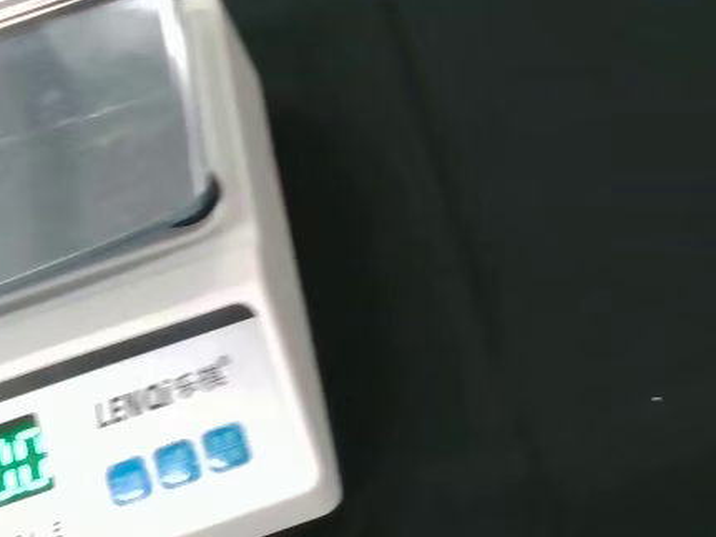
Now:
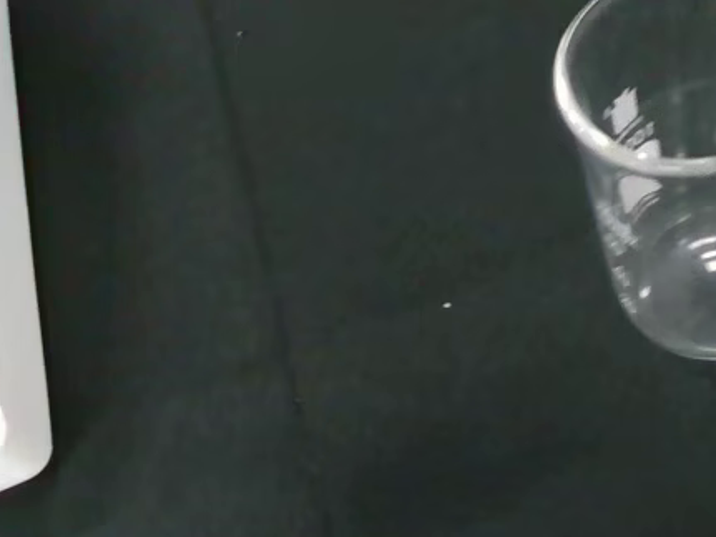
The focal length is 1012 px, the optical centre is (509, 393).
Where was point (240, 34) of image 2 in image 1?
[464, 174]
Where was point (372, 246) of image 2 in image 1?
[588, 349]
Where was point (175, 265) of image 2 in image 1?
[426, 354]
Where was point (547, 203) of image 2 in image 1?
out of view
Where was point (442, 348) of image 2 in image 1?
[652, 432]
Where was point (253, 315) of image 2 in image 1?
[494, 397]
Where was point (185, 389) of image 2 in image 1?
[443, 452]
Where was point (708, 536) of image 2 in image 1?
out of view
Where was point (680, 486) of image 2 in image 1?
out of view
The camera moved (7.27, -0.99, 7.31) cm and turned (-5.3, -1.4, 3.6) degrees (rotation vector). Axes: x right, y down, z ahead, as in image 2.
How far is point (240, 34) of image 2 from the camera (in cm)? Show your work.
Same point in image 1: (464, 174)
Lens distortion: small
Corrected for the turn = (464, 174) rotated by (5.3, 1.4, -3.6) degrees = (471, 77)
Shift in x = 471 - 240 = 231 px
Pixels from centre = 471 - 509 = -38 px
Depth = (focal length * move right - pixels from centre * move ahead) / shift = (1012 * 7.27 - (-38) * 7.31) / 231 = (7357.24 - (-277.78)) / 231 = 7635.02 / 231 = 33.1 cm
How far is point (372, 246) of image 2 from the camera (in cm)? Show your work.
Same point in image 1: (588, 349)
Lens distortion: small
Corrected for the turn = (588, 349) rotated by (5.3, 1.4, -3.6) degrees = (608, 249)
Shift in x = 608 - 372 = 236 px
Pixels from centre = 608 - 509 = 99 px
Depth = (focal length * move right - pixels from centre * move ahead) / shift = (1012 * 7.27 - 99 * 7.31) / 236 = (7357.24 - 723.69) / 236 = 6633.55 / 236 = 28.1 cm
